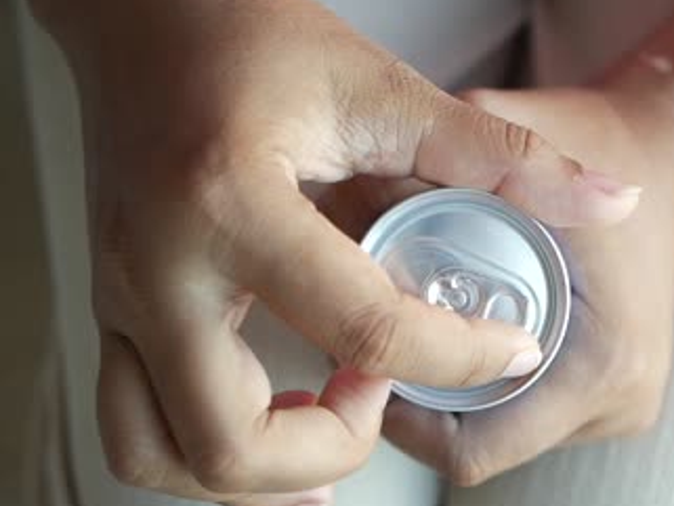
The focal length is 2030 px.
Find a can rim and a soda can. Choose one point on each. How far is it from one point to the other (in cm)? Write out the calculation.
Can rim: at (546, 261), depth ≈ 50.5 cm
Soda can: at (475, 278), depth ≈ 50.9 cm
Difference across the image ≈ 1.8 cm
Depth difference = 50.9 - 50.5 = 0.4 cm
Straight-line distance = sqrt(difference across the image^2 + depth difference^2) = sqrt(1.8^2 + 0.4^2) = 1.8 cm
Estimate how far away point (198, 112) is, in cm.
47.8
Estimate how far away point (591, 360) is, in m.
0.525
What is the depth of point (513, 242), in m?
0.503
